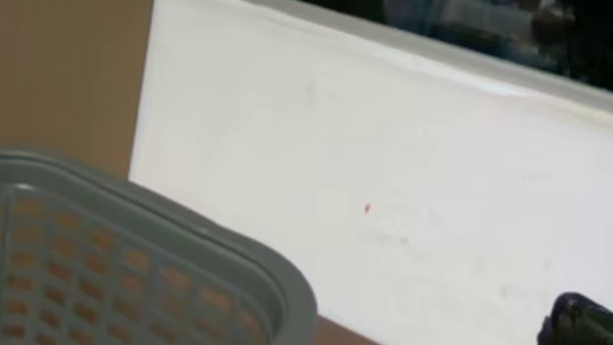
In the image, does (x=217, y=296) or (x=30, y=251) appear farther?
(x=30, y=251)

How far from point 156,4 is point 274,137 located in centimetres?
24.0

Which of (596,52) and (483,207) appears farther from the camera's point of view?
(483,207)

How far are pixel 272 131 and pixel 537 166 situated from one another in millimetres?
316

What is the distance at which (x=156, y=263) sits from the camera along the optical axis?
0.467 metres

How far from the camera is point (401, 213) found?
78.8 cm

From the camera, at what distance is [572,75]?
0.694 m

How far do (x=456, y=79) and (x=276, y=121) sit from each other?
23.1 cm

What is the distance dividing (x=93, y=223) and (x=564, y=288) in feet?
1.692

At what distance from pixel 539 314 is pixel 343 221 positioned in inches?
9.54

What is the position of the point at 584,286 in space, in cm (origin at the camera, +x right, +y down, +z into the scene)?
(29.7, 12.0, 72.6)

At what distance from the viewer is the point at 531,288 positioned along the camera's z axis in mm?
750

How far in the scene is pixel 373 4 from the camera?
2.464ft

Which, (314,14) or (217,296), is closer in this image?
(217,296)

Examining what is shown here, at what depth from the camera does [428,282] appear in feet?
2.615

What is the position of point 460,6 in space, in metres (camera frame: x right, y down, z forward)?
(0.171, -0.186, 0.714)

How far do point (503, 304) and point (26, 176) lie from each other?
54.2cm

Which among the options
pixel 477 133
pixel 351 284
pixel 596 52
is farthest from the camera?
pixel 351 284

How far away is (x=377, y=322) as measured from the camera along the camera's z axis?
0.840 m

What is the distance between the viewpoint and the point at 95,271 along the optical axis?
494mm

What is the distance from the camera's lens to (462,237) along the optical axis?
30.16 inches

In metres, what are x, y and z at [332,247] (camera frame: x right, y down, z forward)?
(0.031, 0.093, 0.837)

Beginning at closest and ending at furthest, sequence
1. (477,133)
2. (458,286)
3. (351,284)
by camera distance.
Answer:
1. (477,133)
2. (458,286)
3. (351,284)
